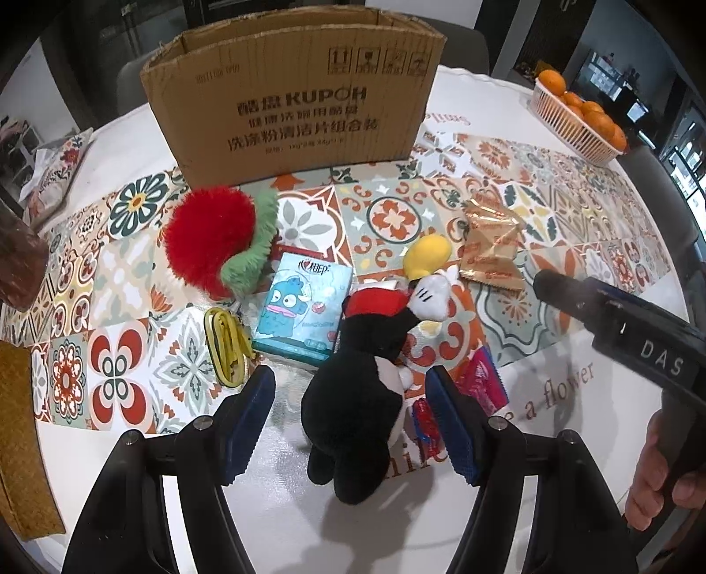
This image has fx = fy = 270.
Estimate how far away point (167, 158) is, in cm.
25.5
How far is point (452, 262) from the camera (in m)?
0.223
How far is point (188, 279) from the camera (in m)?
0.160
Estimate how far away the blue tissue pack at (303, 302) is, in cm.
17.8
